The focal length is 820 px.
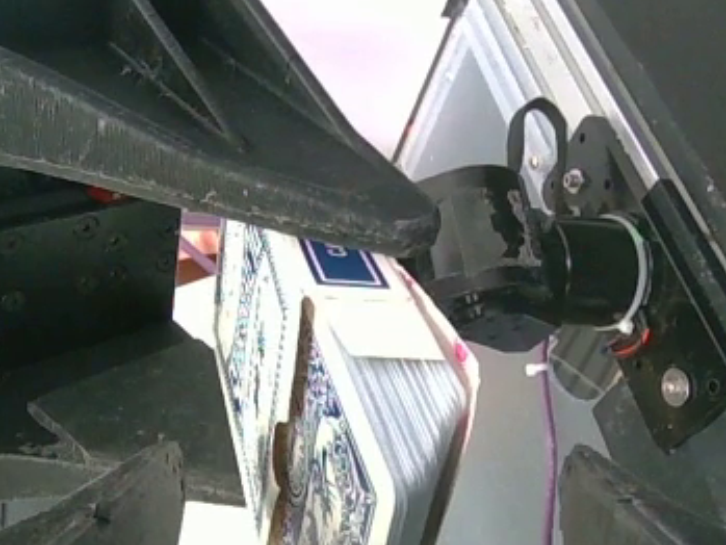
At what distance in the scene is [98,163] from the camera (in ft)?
0.445

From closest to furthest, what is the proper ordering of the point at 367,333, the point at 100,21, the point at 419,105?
the point at 367,333 → the point at 100,21 → the point at 419,105

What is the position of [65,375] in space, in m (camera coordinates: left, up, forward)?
(0.072, -0.025, 0.197)

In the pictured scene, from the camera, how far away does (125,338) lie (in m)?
0.214

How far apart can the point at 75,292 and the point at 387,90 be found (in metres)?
0.574

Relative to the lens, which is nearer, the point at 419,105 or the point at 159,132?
the point at 159,132

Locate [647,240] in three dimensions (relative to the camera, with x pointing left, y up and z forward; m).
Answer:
(-0.154, 0.017, 0.443)

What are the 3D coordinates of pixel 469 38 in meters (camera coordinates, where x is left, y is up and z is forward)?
(-0.084, 0.183, 0.664)

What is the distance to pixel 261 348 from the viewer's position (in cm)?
15.3

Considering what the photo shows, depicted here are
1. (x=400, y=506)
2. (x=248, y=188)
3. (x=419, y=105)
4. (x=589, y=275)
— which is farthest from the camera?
(x=419, y=105)

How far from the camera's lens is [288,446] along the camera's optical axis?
0.143 meters

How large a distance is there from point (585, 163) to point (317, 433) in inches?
16.40

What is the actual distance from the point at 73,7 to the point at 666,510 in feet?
0.448

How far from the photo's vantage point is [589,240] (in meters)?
0.428

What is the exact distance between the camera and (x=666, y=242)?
43.9cm

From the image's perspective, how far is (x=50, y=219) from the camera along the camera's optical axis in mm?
184

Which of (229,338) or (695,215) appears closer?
(229,338)

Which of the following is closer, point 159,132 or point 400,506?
point 400,506

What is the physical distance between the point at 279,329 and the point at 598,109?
41.7 centimetres

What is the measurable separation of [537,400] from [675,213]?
6.83 inches

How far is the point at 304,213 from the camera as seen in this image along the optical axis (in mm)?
136

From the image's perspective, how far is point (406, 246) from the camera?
0.452 feet

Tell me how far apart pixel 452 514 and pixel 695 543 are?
609mm
